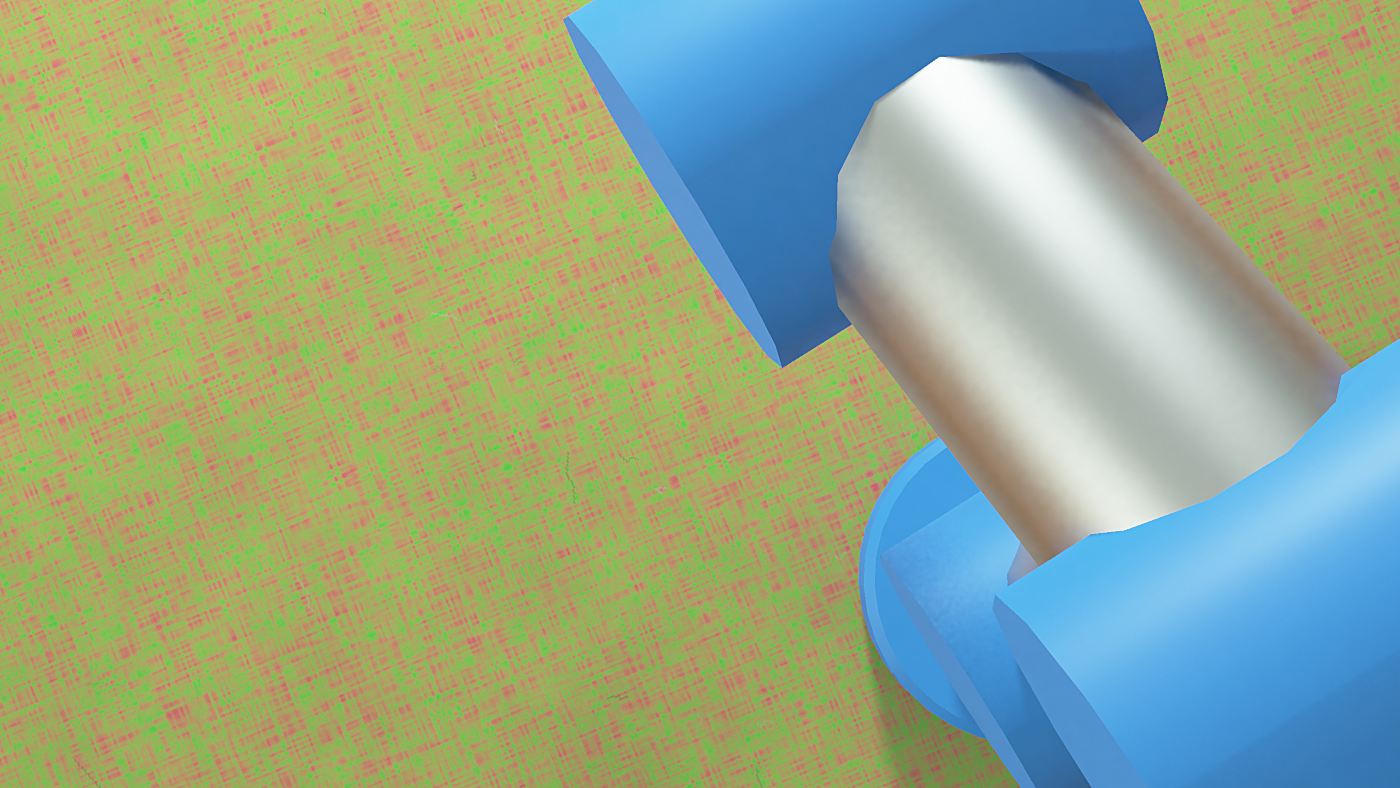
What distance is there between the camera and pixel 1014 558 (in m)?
0.61

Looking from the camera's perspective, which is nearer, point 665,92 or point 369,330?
point 665,92

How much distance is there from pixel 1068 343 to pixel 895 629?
403 millimetres

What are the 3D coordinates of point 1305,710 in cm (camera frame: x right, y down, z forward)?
(10.6, 5.5, 35.4)

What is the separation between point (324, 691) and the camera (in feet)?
2.73

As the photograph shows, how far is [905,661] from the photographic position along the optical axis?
0.80 m

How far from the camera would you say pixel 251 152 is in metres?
0.84

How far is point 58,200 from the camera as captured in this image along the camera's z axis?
84.1cm

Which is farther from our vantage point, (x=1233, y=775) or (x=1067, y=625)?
(x=1067, y=625)

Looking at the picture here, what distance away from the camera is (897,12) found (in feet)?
1.45

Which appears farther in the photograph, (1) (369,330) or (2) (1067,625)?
(1) (369,330)

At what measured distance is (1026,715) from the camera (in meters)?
0.60

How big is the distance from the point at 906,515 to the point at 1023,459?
0.39 meters

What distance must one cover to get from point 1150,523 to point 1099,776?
6.2cm

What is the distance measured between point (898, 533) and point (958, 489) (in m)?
0.03

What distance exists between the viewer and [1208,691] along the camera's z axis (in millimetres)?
359

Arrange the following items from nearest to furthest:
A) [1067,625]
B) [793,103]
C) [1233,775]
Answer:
[1233,775], [1067,625], [793,103]

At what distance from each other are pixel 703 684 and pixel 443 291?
194 mm

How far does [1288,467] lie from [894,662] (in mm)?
428

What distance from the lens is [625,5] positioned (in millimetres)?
462

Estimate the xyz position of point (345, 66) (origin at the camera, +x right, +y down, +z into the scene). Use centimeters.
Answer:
(-14.7, -13.6, 84.4)

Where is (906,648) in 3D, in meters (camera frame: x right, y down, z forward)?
(0.081, 0.100, 0.798)

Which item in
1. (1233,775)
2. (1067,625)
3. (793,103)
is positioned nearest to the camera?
(1233,775)
